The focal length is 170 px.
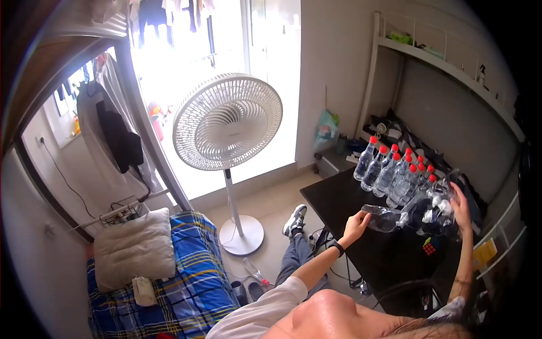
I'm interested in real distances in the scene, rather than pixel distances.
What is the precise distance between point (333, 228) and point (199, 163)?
0.56 meters

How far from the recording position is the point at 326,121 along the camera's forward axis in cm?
141.8

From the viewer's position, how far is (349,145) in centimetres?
164.1

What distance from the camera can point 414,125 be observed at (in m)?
1.56

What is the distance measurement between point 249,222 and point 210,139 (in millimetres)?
995

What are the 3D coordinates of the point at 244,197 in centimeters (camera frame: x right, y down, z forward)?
(-19.9, 16.2, 162.0)

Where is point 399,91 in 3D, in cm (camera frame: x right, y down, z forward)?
(183.5, -122.2, 161.7)

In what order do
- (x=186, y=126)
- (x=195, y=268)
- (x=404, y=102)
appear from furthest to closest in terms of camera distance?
(x=404, y=102) > (x=195, y=268) > (x=186, y=126)

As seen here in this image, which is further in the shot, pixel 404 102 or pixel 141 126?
pixel 404 102

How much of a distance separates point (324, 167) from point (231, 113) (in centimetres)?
129.4

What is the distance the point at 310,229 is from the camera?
4.172 ft

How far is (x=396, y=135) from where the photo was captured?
1.42m

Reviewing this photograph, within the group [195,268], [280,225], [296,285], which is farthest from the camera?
[280,225]

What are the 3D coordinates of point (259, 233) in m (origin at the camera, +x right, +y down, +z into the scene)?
(-0.054, 0.413, 1.331)

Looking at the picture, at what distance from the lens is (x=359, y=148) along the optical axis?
1.68 meters

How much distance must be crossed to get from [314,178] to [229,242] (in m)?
1.08

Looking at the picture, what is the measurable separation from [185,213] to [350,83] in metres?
1.64

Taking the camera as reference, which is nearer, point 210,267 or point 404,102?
point 210,267

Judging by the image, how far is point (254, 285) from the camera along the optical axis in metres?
1.06

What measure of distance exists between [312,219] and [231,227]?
2.015 feet

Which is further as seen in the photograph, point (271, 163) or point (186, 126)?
point (271, 163)

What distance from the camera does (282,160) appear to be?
1.69 meters

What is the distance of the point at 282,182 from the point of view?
5.625 ft
